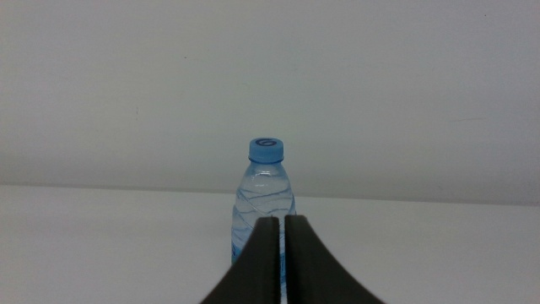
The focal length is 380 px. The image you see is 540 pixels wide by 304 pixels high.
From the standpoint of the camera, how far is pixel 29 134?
639 millimetres

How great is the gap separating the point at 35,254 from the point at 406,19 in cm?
57.1

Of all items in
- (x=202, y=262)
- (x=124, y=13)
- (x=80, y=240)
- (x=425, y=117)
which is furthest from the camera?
(x=425, y=117)

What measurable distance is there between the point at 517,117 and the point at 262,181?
0.479 metres

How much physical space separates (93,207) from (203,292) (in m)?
0.252

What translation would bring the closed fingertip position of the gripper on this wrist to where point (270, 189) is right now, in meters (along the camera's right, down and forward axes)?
(-0.002, -0.001, 0.219)

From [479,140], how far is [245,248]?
2.050 ft

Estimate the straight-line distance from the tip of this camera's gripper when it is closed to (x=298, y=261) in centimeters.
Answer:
3.1

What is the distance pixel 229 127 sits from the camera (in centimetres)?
61.9

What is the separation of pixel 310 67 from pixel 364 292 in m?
0.531

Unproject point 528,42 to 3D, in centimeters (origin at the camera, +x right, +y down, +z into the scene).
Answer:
(38.5, -16.2, 55.5)

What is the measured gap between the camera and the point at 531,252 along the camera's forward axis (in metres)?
0.482

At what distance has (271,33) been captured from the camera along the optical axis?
56.2 cm

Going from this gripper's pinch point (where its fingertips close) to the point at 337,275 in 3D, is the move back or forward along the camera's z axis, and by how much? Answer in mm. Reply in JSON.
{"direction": "back", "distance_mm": 38}

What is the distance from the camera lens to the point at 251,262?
0.290 ft

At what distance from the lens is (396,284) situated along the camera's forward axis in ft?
1.356

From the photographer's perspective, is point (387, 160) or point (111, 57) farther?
point (387, 160)

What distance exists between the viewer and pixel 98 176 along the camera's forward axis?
26.07 inches

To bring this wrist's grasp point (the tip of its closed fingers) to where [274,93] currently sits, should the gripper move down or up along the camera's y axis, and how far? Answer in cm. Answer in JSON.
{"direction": "up", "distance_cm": 12.7}

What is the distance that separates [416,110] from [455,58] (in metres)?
0.091

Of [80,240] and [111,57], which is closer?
[80,240]

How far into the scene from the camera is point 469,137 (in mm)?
610

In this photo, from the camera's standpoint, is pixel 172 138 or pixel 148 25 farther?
pixel 172 138

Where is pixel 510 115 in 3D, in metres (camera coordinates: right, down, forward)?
(0.382, -0.060, 0.595)

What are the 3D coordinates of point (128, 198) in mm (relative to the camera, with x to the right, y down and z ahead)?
(-207, 68, 583)

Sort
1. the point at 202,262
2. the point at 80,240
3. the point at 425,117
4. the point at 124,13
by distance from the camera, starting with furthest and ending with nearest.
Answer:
the point at 425,117 > the point at 124,13 > the point at 80,240 > the point at 202,262

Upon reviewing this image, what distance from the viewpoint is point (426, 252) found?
472 millimetres
